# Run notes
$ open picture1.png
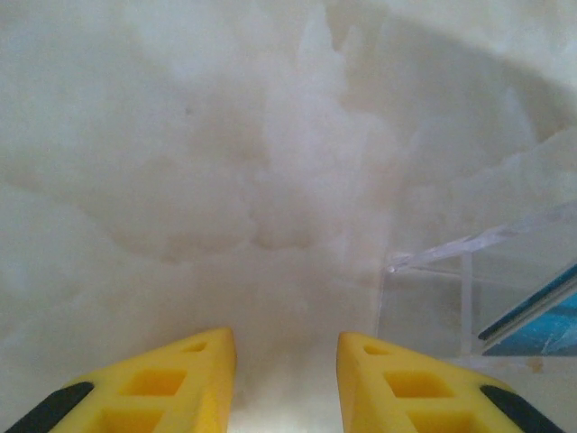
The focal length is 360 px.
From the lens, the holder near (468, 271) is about 125 mm away.
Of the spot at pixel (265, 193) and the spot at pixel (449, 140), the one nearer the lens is the spot at pixel (265, 193).
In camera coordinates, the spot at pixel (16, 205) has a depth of 77 mm.
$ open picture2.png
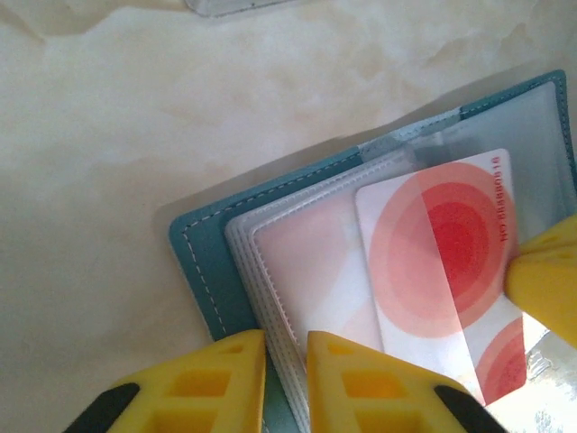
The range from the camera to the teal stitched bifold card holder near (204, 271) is 90 mm.
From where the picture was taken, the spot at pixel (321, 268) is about 94 mm away.
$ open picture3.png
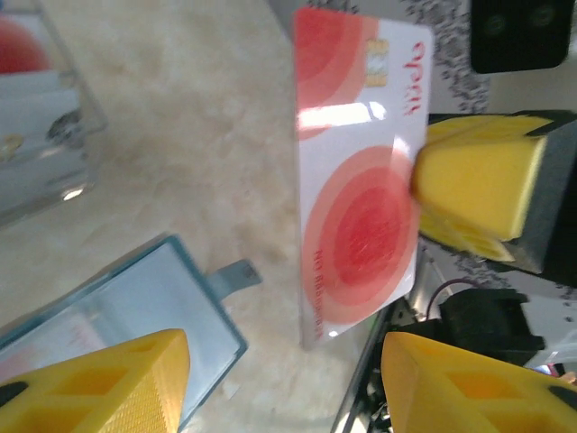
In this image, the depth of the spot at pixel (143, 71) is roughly 312 mm.
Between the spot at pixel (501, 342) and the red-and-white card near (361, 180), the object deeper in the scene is the spot at pixel (501, 342).
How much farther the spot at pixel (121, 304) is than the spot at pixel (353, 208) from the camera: 111 mm.
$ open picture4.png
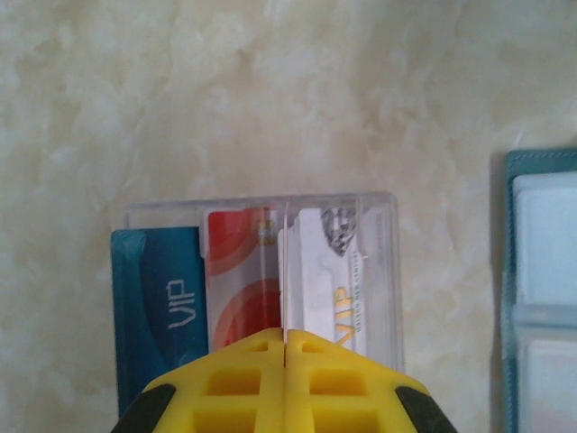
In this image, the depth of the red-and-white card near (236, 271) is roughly 154 mm.
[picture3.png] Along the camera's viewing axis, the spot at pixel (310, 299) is 95 mm out.
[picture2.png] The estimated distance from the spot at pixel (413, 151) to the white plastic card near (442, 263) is 35 mm.
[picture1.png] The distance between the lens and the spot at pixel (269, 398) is 98 mm.
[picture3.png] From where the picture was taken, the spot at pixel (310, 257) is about 92 mm away.
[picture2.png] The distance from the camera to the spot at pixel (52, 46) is 76 mm.
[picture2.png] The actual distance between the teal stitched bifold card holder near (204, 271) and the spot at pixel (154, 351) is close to 23 mm.
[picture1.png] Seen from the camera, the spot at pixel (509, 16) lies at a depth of 133 mm.
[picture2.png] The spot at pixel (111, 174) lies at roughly 82 mm from the camera.
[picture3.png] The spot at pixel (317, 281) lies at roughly 95 mm from the camera.
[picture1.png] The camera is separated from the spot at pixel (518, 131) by 134 mm.
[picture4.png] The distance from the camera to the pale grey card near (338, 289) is 160 mm.
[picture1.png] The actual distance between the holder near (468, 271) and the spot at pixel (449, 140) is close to 46 mm.
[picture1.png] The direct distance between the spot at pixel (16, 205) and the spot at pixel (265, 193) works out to 58 mm.
